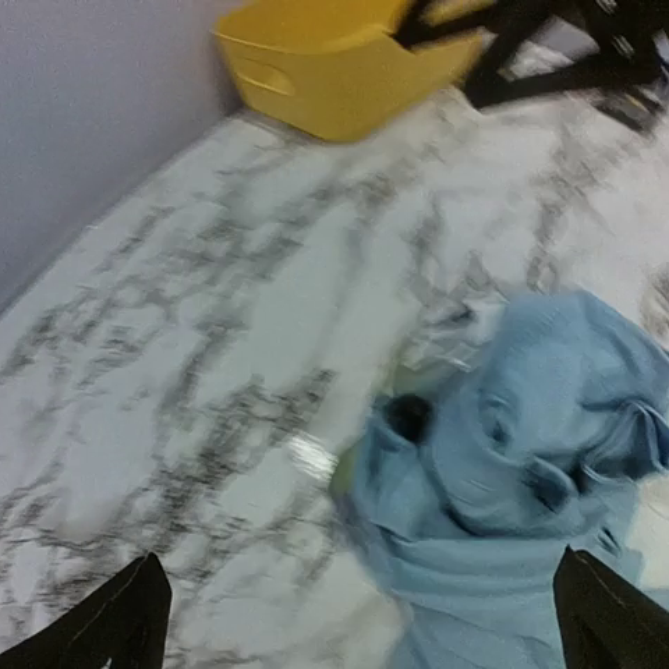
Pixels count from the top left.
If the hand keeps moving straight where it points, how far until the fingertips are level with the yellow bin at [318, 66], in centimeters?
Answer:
About 37.1 cm
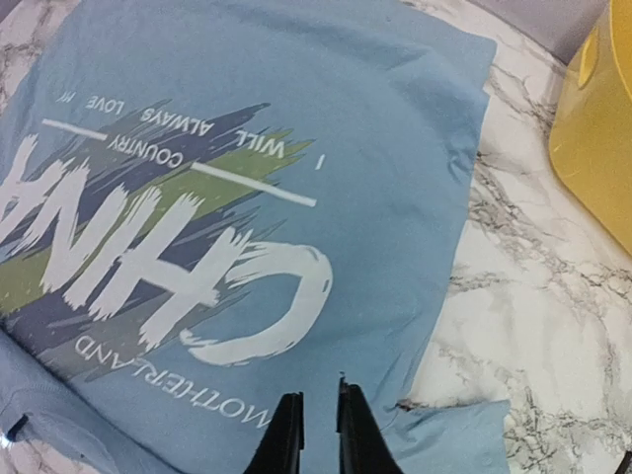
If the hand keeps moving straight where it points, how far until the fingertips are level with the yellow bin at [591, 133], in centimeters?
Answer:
About 13.0 cm
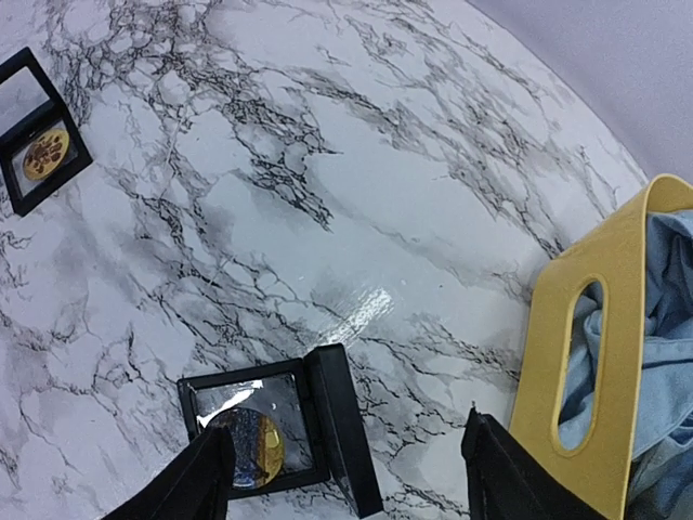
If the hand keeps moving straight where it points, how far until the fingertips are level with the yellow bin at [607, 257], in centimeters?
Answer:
About 6.9 cm
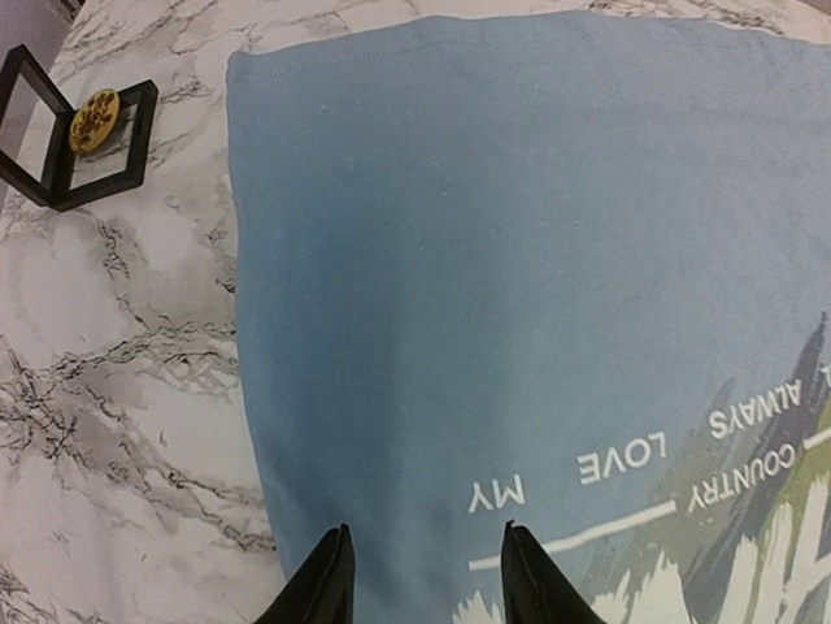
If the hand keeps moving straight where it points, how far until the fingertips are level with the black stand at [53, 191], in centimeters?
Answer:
About 13.8 cm
